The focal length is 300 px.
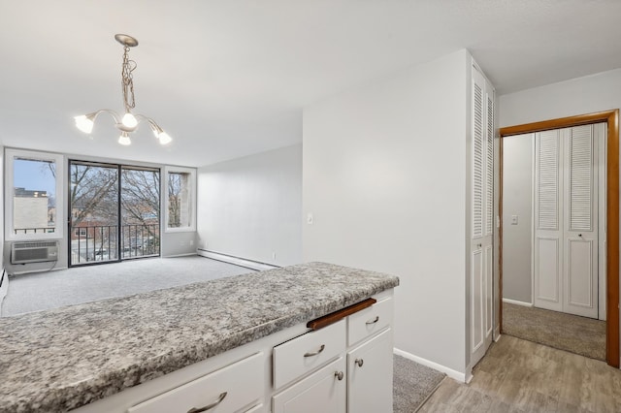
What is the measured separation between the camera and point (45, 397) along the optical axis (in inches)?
21.7

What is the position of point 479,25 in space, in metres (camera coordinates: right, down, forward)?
(1.08, -1.16, 1.89)

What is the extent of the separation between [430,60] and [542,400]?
256 cm

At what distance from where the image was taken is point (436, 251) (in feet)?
7.61

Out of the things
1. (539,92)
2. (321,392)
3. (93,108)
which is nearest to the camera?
(321,392)

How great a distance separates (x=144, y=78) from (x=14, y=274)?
555 centimetres

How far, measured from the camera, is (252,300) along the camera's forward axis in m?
1.10

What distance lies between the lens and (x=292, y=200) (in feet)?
17.9

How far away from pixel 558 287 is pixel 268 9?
4339mm

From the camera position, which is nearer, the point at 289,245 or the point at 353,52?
the point at 353,52

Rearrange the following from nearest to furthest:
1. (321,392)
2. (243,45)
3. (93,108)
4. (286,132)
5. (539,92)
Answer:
(321,392) < (243,45) < (539,92) < (93,108) < (286,132)

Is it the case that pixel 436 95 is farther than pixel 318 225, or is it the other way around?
pixel 318 225

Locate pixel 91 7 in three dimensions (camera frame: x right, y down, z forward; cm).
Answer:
(-129, -118, 175)

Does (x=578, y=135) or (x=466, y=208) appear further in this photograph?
(x=578, y=135)

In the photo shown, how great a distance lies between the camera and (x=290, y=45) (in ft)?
7.09

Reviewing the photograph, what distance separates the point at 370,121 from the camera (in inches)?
109

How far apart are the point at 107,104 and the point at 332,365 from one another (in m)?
3.68

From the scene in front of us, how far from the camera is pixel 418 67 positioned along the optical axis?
7.93 ft

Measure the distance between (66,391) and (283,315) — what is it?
0.55 meters

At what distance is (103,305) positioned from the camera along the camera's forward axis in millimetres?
1034

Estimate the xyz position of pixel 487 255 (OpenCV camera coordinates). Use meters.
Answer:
(1.57, 0.44, 2.62)

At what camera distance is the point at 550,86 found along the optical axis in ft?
8.77

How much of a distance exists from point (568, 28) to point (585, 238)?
267 centimetres
